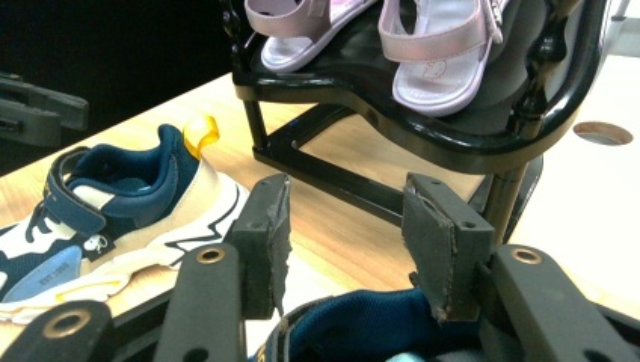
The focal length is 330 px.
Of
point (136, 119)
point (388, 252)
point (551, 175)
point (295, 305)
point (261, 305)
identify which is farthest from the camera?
point (136, 119)

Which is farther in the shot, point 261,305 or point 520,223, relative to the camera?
point 520,223

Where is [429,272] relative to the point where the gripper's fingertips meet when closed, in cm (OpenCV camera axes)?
(2.0, 1.8, -2.6)

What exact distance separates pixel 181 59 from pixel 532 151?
1.095 m

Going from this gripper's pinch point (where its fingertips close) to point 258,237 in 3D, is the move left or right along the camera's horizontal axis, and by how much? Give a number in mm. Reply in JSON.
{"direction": "left", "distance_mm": 22}

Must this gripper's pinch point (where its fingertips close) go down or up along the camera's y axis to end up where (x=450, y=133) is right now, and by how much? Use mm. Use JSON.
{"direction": "up", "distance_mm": 33}

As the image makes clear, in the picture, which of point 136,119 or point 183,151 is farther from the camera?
point 136,119

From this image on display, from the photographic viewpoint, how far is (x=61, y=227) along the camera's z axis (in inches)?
8.97

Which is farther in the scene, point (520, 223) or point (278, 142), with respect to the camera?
point (278, 142)

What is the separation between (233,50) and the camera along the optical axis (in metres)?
0.309

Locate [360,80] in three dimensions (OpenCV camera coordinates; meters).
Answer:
(0.030, -0.072, 0.238)

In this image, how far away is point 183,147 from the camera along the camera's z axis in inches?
9.31

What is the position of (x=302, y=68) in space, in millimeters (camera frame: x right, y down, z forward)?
(-14, -96, 281)

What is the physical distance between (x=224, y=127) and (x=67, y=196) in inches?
9.84

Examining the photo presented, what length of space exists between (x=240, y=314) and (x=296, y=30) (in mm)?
245

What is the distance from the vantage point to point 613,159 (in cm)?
30.6

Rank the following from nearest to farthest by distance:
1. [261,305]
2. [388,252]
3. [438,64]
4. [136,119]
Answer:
1. [261,305]
2. [438,64]
3. [388,252]
4. [136,119]

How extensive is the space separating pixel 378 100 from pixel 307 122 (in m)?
0.192

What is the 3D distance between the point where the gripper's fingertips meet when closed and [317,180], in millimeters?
209

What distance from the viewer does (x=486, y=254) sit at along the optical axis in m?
0.074

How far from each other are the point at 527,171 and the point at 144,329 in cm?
31.7

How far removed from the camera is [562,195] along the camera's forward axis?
0.916ft

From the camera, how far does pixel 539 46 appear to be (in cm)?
14.8

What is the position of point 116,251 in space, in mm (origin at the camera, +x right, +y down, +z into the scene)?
(-148, 52, 239)

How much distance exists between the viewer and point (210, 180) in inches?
10.13

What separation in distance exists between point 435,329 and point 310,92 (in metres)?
0.187

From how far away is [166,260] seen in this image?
0.258m
